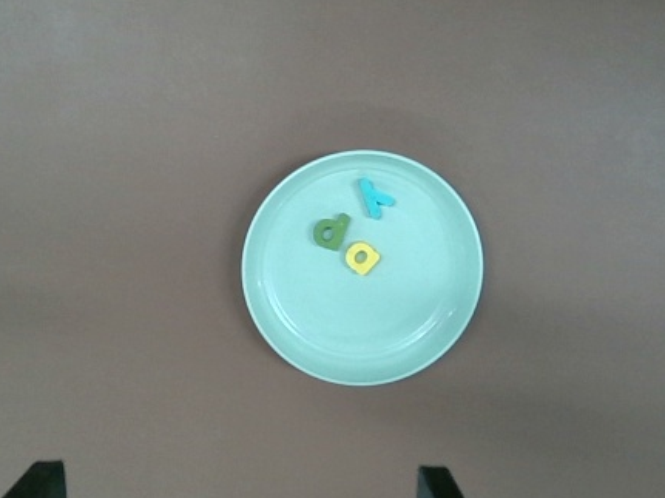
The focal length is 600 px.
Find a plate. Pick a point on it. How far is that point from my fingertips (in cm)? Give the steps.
Where the fingertips would meet: pixel (247, 478), depth: about 16.4 cm
Plate: pixel (349, 324), depth: about 52.6 cm
Forward = object depth - fingertip depth = 52.6 - 16.4 = 36.2 cm
Right of the fingertips: about 6.6 cm
Down from the fingertips: about -0.4 cm
Straight-line distance = sqrt(forward^2 + right^2 + down^2) = sqrt(36.2^2 + 6.6^2 + (-0.4)^2) = 36.8 cm
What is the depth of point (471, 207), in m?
0.506
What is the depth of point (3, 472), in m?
0.569
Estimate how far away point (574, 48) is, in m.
0.478
